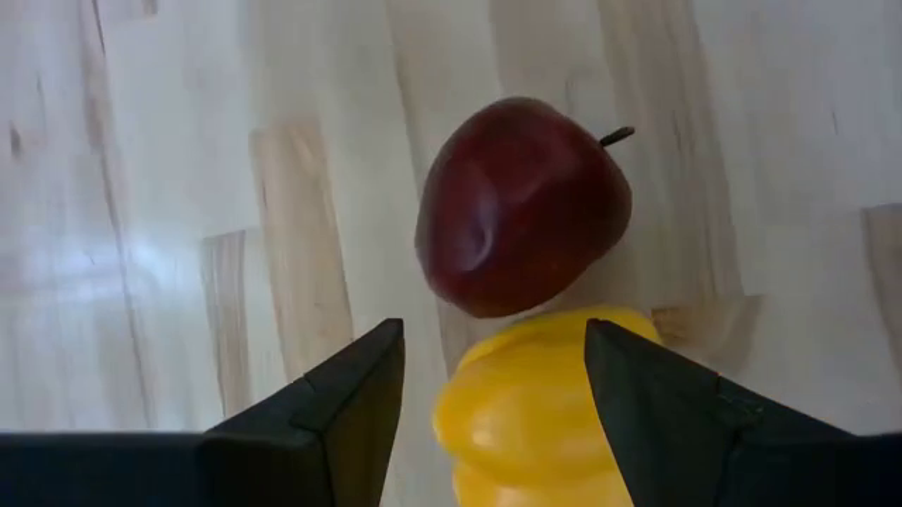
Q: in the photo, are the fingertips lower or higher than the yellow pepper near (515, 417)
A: Higher
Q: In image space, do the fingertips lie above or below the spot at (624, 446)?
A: Above
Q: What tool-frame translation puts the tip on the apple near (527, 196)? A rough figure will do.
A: Right by 0.01 metres / up by 0.03 metres / forward by 0.03 metres
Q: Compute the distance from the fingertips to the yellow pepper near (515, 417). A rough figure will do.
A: Around 0.04 metres
